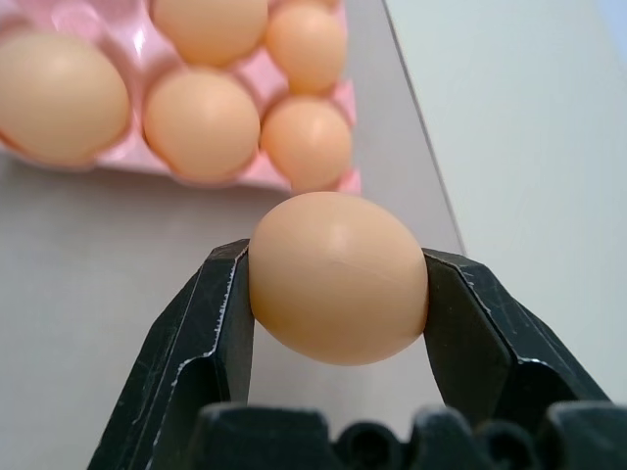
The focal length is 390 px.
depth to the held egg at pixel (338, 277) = 3 inches
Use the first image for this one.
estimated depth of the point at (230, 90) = 6 inches
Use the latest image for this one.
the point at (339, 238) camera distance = 3 inches
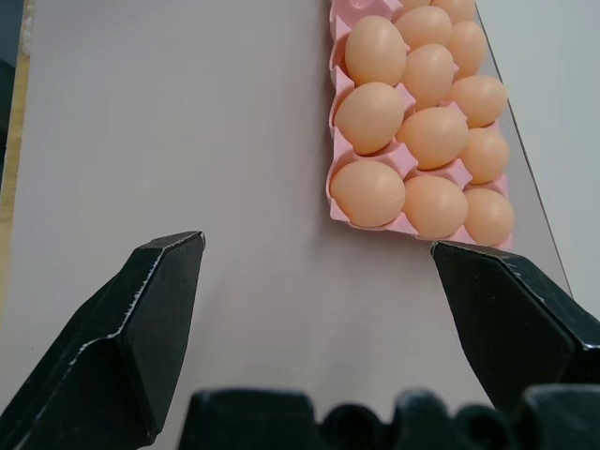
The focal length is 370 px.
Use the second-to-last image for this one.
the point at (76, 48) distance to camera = 5 inches
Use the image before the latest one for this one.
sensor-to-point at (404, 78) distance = 11 inches
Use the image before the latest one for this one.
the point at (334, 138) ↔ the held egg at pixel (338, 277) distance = 4 inches
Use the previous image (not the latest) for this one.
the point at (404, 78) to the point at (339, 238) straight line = 9 inches
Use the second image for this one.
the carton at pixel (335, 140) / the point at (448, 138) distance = 3 inches
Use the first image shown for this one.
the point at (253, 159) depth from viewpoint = 6 inches
